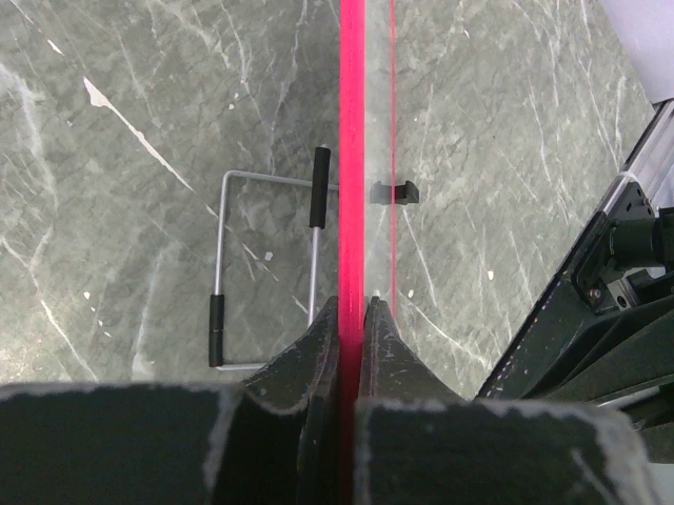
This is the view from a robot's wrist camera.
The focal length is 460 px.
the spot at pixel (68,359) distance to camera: 0.312 m
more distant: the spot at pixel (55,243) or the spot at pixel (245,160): the spot at pixel (245,160)
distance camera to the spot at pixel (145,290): 0.333 m
